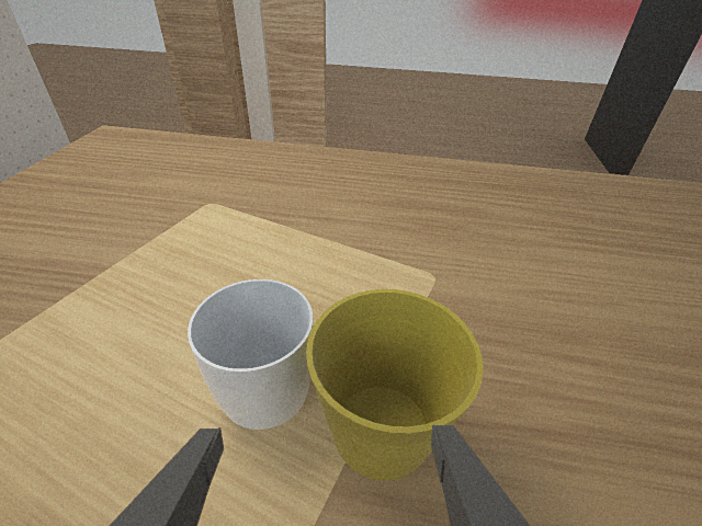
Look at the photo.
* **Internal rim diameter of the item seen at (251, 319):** 2.7 in
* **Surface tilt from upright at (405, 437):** 8 deg
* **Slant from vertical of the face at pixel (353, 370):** 10 deg
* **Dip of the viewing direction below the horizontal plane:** 40 deg
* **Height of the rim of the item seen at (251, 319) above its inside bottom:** 2.7 in
